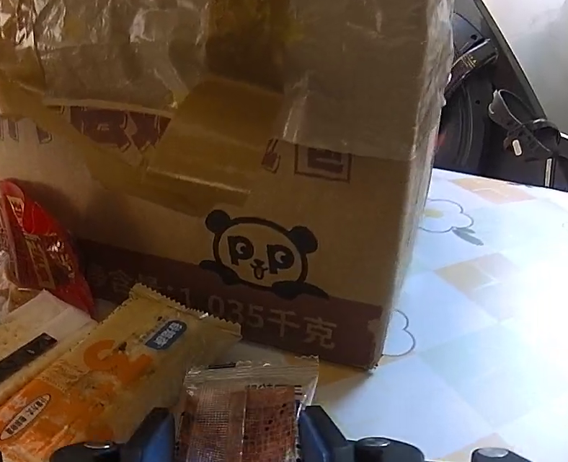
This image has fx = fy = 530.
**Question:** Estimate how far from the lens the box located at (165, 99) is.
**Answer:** 19.6 cm

